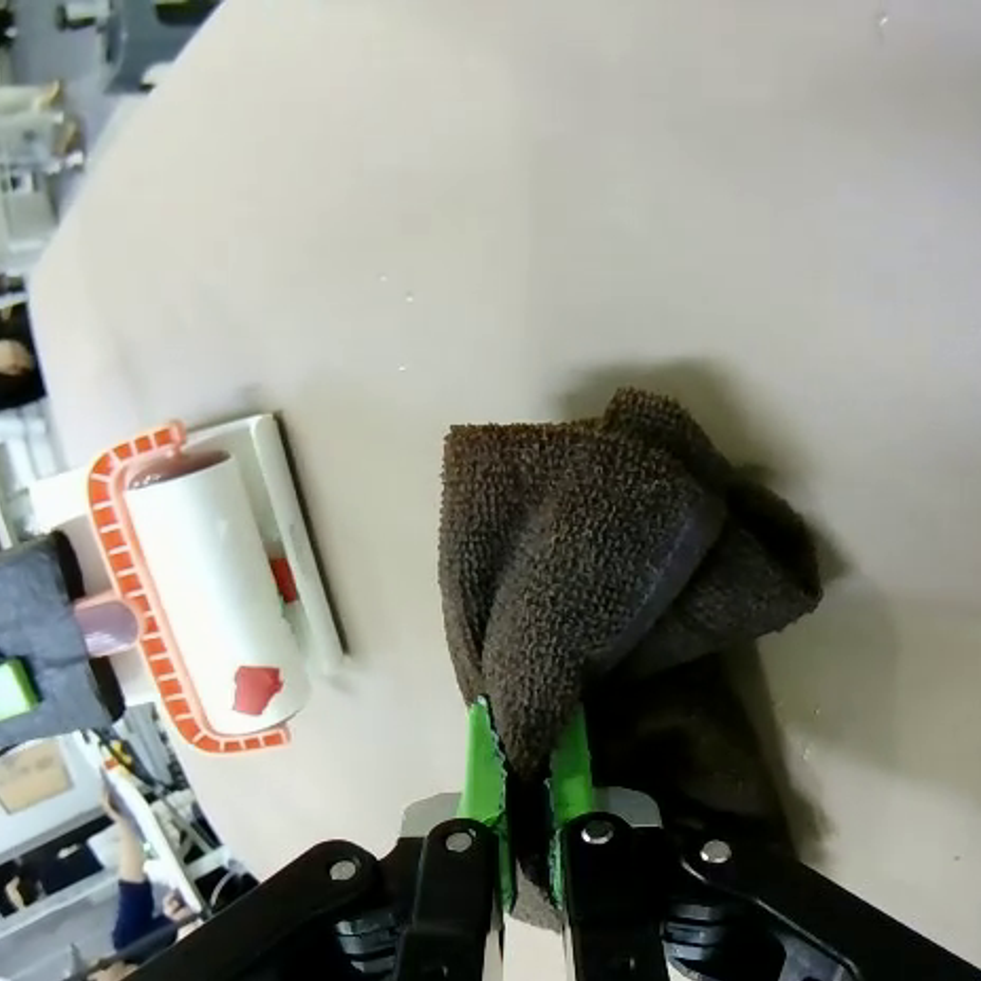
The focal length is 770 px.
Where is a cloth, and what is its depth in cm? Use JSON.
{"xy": [607, 571], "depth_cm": 11.8}
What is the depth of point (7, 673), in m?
0.274
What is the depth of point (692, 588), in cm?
12.7
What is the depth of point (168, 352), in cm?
34.6
